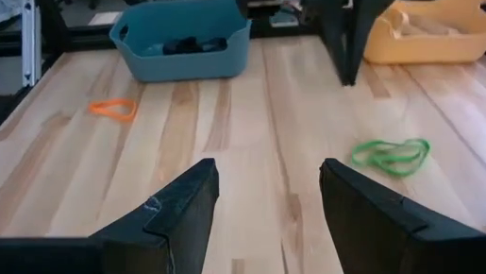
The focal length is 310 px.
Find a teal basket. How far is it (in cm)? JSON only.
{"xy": [157, 23], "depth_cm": 53.4}
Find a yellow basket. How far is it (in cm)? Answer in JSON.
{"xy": [474, 10], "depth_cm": 48.7}
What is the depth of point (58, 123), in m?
0.413
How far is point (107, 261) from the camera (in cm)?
3.5
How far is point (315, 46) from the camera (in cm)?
53.3
